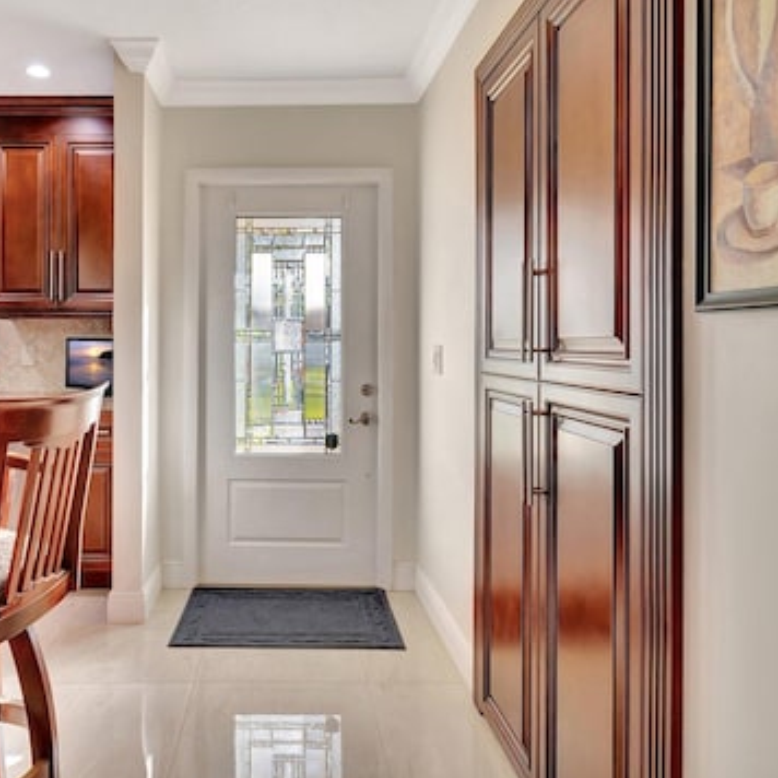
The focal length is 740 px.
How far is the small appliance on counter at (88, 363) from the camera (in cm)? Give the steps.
Edge pixels: (105, 337), (105, 396)
Actual size ≈ 31.5 cm
Apparent size = 396 - 337 = 59 px
Distance = focal length * actual size / apparent size = 740 * 31.5 / 59 = 395.1 cm
